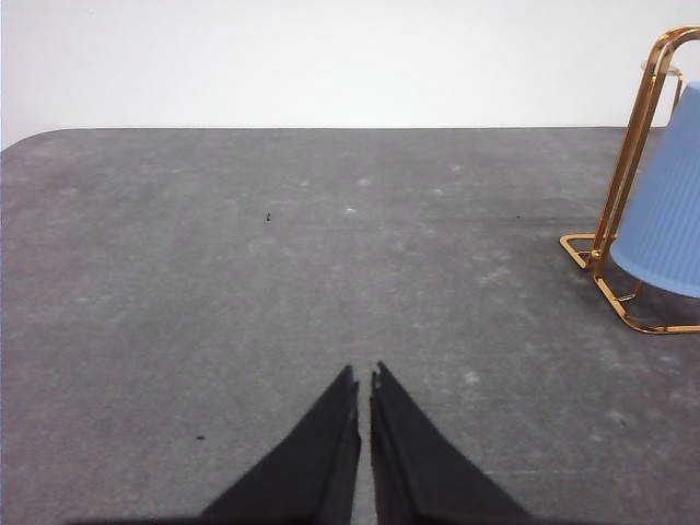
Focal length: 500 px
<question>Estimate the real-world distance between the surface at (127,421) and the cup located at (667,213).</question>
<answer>Close to 320 millimetres.</answer>
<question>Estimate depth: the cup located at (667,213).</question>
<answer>Roughly 288 millimetres from the viewpoint.</answer>
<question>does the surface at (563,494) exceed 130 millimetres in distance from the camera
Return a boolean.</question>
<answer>true</answer>
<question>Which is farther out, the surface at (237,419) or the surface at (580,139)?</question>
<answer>The surface at (580,139) is further away.</answer>
